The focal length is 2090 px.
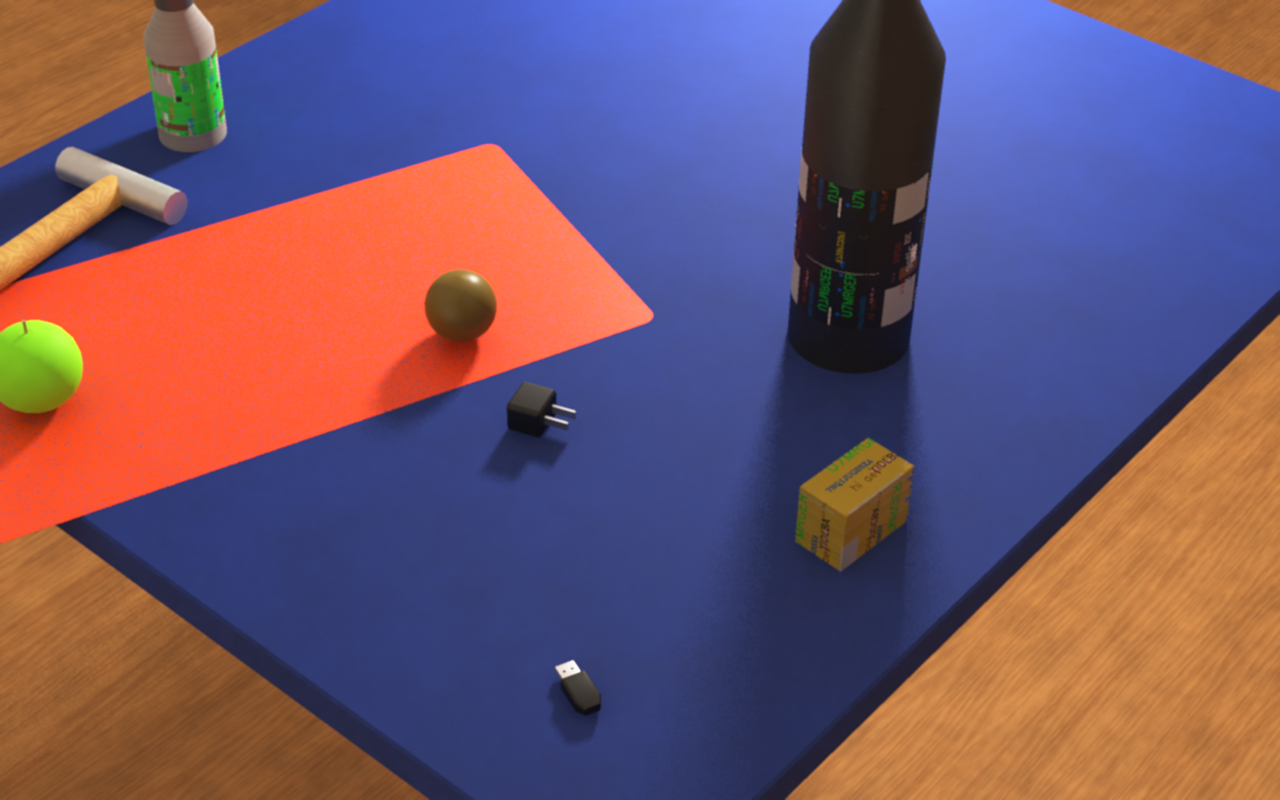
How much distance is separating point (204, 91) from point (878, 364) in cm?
57.9

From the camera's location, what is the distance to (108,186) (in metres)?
1.59

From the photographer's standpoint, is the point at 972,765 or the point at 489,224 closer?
the point at 489,224

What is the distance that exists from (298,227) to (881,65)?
19.75 inches

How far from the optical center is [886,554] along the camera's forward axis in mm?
1332

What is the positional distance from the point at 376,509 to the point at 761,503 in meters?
0.25

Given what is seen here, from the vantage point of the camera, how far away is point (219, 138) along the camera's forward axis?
1.68m

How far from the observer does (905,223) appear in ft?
4.58

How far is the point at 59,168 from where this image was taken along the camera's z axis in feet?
5.30

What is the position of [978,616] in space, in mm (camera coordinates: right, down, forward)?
(421, 269, 2603)

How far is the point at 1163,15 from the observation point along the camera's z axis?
3.74 m

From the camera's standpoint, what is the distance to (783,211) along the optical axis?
161.8 centimetres

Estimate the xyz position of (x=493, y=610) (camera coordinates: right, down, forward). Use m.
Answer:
(-0.090, 0.130, 1.288)

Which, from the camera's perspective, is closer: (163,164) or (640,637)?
(640,637)

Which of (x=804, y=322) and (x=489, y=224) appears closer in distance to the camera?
(x=804, y=322)

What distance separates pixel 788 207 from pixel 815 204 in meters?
0.23

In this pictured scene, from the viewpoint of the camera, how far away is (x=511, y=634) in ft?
4.18
